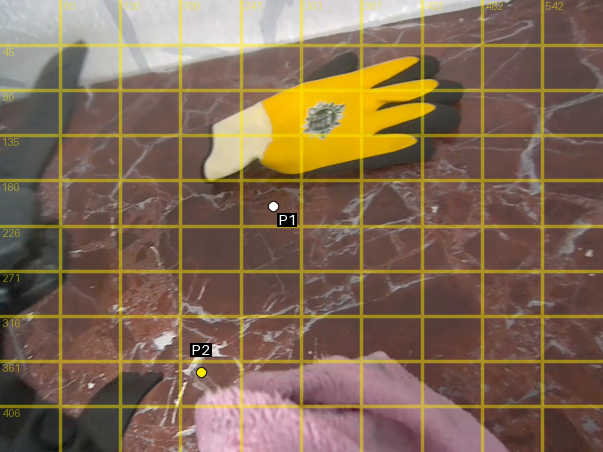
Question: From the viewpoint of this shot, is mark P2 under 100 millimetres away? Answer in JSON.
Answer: {"value": false}

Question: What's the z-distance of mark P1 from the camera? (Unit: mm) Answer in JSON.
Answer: {"value_mm": 389}

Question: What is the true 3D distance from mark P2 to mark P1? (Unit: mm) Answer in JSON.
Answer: {"value_mm": 161}

